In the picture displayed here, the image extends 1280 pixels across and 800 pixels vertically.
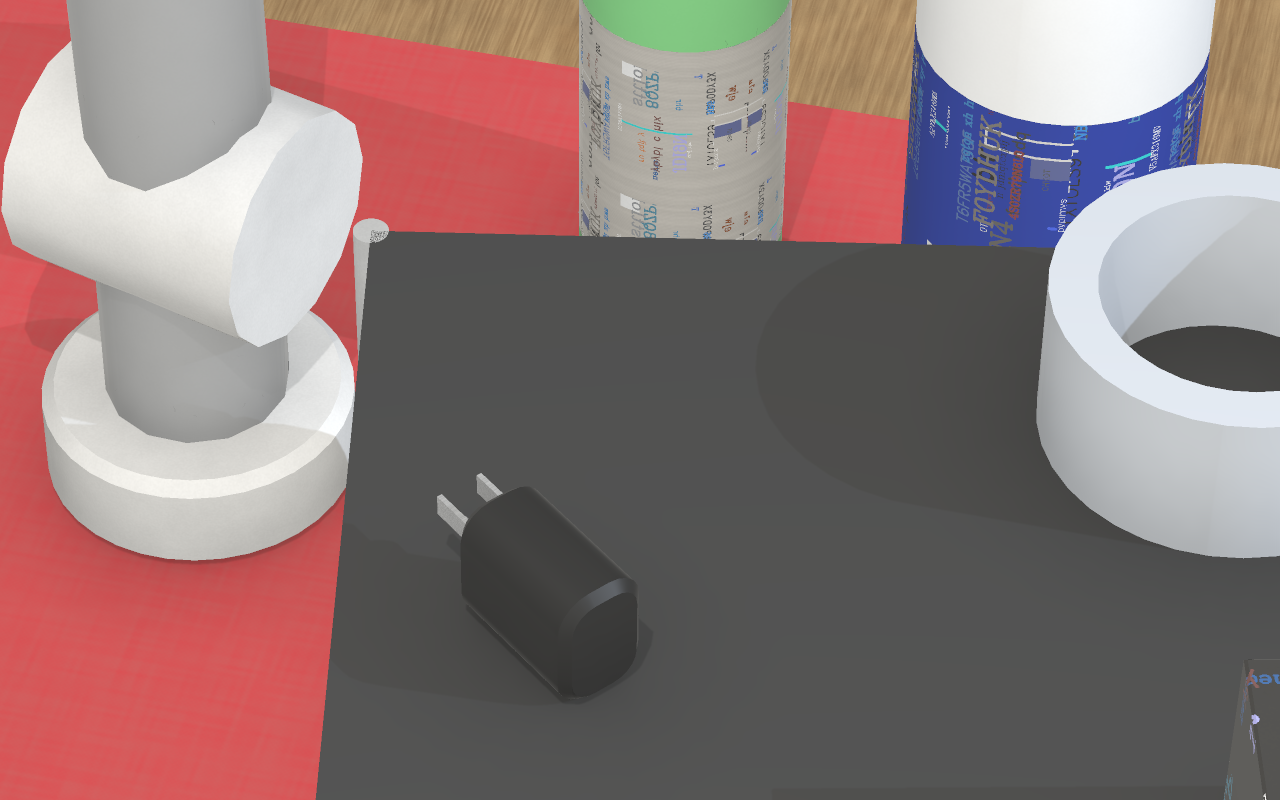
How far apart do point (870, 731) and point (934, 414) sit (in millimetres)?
117

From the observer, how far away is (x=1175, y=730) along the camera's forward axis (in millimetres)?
1234

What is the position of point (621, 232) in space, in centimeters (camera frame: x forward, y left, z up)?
(156.7, 0.6, 5.4)

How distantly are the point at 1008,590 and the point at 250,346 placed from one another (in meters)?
0.305

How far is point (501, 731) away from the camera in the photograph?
4.040 feet

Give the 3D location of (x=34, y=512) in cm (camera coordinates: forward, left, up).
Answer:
(152.0, 18.9, -3.5)

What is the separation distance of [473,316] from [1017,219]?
7.65 inches

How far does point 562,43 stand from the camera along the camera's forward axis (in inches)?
112.35

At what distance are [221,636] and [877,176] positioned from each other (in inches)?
11.72

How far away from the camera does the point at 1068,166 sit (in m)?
1.432

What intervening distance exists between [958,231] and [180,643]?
0.877ft

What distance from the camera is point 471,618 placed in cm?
125.9

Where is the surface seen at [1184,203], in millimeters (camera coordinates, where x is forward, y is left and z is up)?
(1307, -146, 53)

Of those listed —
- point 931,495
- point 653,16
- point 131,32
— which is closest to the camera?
point 931,495

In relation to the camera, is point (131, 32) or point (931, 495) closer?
point (931, 495)

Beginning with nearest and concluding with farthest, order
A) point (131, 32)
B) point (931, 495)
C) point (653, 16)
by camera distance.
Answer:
1. point (931, 495)
2. point (131, 32)
3. point (653, 16)

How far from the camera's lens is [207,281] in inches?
55.91

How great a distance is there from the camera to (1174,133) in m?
1.441

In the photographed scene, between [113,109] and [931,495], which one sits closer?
[931,495]

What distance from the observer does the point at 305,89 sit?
1667 millimetres

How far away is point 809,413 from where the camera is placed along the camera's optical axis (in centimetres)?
131.5

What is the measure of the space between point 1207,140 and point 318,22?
1.723 ft
